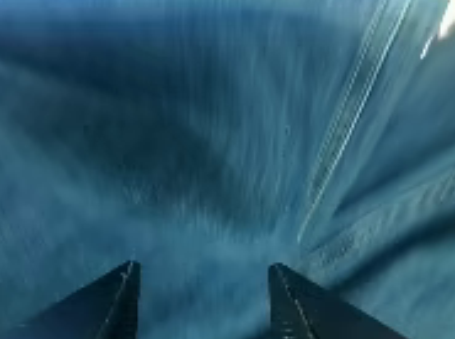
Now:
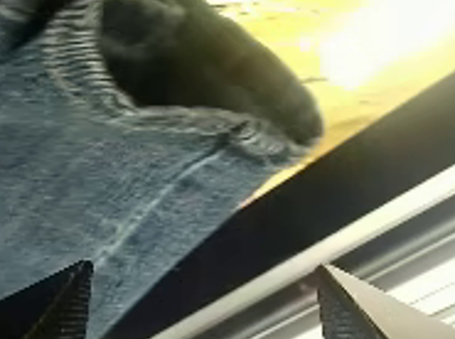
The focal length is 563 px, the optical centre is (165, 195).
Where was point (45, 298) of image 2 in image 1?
on the gripper
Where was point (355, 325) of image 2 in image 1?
on the gripper
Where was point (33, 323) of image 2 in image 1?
on the gripper
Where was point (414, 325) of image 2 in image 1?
on the gripper
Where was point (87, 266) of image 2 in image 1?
on the gripper
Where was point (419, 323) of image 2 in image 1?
on the gripper
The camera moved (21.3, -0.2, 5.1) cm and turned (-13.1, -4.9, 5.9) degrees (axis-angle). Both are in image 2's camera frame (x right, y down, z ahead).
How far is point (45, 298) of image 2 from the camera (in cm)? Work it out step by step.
In image 1: it moves with the camera, so can't triangulate
Depth ≈ 13.5 cm
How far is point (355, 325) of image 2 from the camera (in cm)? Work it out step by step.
In image 1: it moves with the camera, so can't triangulate
Depth ≈ 14.2 cm
